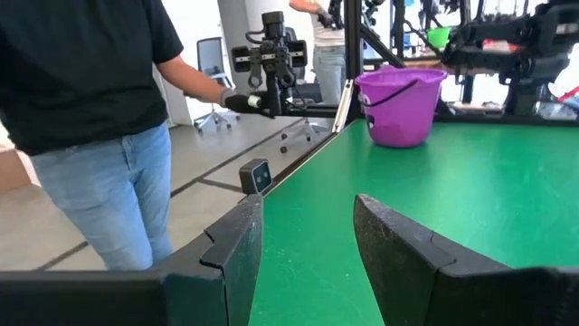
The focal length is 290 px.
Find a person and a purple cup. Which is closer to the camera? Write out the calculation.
Person: pixel (90, 136), depth ≈ 61.4 cm
Purple cup: pixel (403, 108), depth ≈ 52.0 cm
Depths: 52.0 < 61.4
Closer: purple cup
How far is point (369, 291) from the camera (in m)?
0.27
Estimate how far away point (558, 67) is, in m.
0.55
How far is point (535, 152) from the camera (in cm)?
49.0
